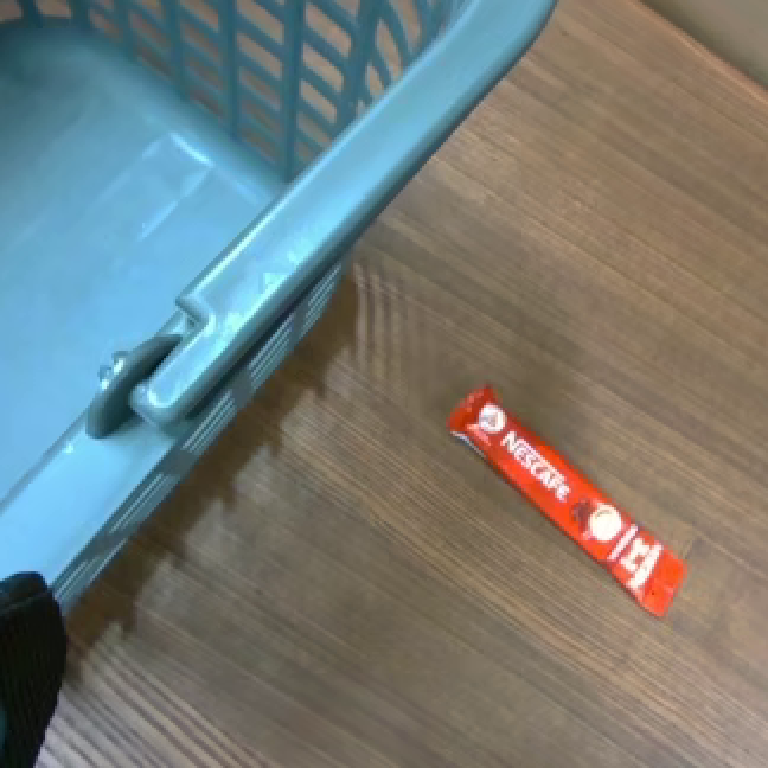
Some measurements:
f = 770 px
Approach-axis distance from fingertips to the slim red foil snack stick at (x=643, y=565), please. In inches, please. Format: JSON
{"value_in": 9.9}
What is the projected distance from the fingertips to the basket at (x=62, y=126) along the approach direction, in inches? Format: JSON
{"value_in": 13.5}
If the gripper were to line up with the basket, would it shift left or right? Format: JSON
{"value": "left"}
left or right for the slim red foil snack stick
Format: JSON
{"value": "right"}
